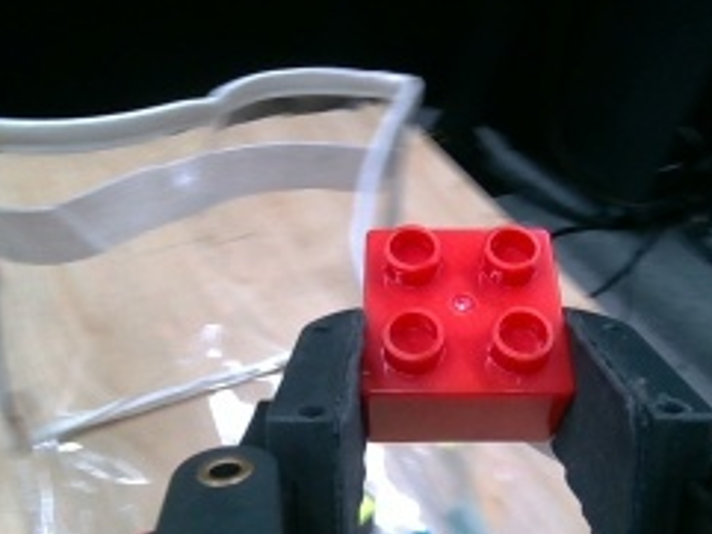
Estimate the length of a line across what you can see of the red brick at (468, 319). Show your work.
Physical size ~ 3.5 cm
Opposite edges: (468, 228), (468, 438)
Size in pixels = 438 - 228 = 210 px
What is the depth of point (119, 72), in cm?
96.5
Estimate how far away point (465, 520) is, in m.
0.36
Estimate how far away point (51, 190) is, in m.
0.48
